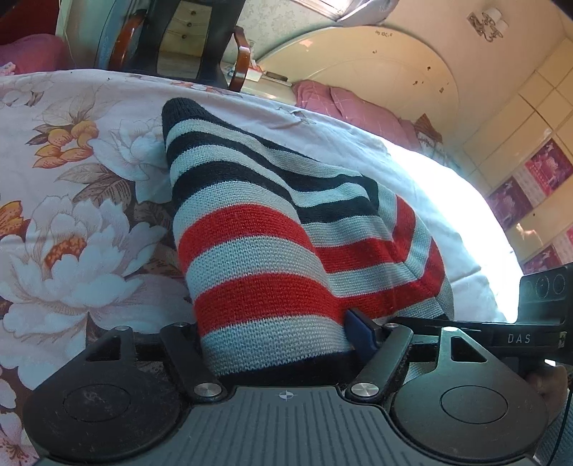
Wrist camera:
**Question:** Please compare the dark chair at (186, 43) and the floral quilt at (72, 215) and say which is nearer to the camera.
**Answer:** Looks like the floral quilt.

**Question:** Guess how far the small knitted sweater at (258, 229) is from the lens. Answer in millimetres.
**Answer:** Maybe 116 mm.

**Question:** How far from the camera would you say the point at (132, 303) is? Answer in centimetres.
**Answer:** It's about 13.6 cm away.

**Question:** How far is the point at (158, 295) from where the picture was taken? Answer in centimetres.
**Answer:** The depth is 14.7 cm.

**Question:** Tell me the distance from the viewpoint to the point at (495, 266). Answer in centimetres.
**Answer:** The point at (495, 266) sits about 45.6 cm away.

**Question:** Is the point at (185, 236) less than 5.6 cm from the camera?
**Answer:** no

